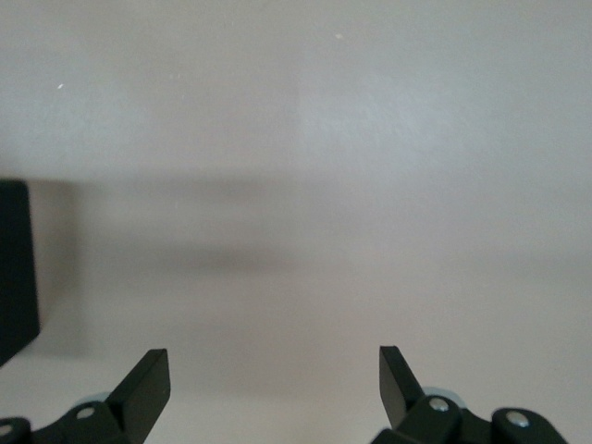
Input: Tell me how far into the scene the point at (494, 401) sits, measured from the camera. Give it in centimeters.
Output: 49.1 centimeters.
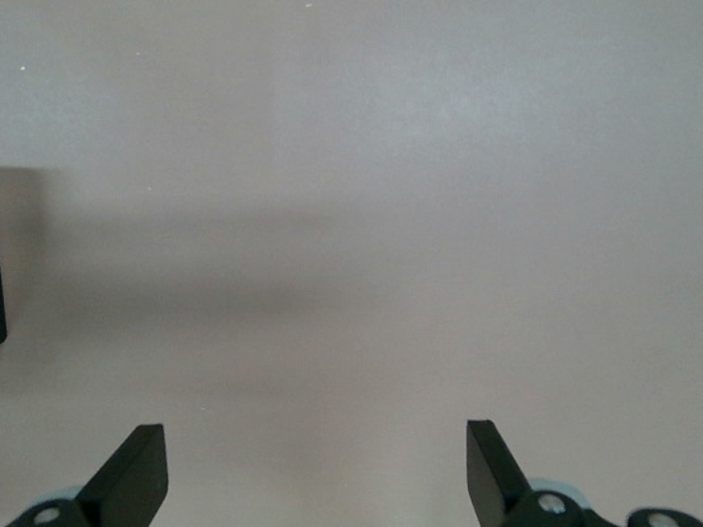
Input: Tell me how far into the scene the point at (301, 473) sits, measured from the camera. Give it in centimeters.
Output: 68.4 centimeters.
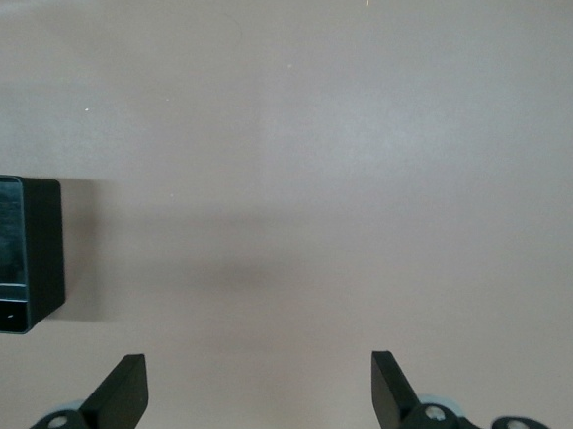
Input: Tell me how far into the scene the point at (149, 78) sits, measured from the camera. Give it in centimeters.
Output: 60.6 centimeters.
